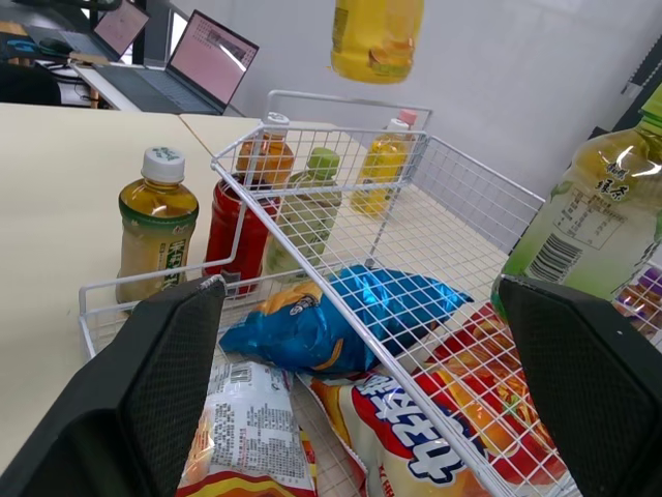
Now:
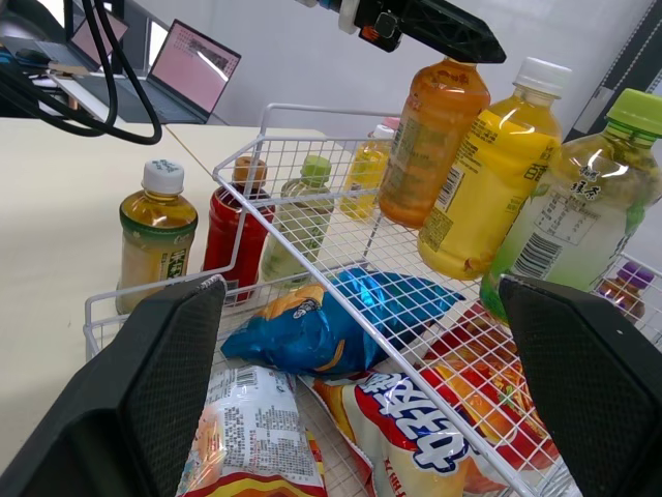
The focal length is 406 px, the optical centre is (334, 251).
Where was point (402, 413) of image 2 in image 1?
[400, 418]
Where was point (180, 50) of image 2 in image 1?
[199, 40]
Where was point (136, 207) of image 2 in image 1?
[135, 196]
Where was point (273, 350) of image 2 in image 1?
[270, 346]
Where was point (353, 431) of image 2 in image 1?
[349, 433]
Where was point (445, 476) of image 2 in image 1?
[440, 488]
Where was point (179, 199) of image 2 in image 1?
[180, 188]
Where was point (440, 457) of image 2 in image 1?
[436, 466]
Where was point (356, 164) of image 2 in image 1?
[368, 157]
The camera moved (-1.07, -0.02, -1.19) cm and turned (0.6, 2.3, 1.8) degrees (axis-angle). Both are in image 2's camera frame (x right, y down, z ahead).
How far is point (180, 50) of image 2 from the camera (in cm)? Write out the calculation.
Match in image 1: (199, 40)
Lens distortion: small
With the camera's turn undone = (199, 40) rotated by (-0.6, -2.3, -1.8) degrees = (175, 47)
Disparity in x = 175 - 180 = -5 px, too small to triangulate
Estimated depth ≈ 120.9 cm
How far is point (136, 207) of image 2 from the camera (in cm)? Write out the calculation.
Match in image 1: (135, 196)
Lens distortion: small
With the camera's turn undone = (135, 196) rotated by (-0.6, -2.3, -1.8) degrees = (113, 206)
Disparity in x = 113 - 136 = -23 px
Pixels from centre = 113 - 334 = -221 px
Depth = (focal length * move right - pixels from centre * move ahead) / disparity = (406 * (-1.07) - (-221) * (-1.19)) / (-23) = (-434.42 - 262.99) / (-23) = -697.41 / (-23) = 30.3 cm
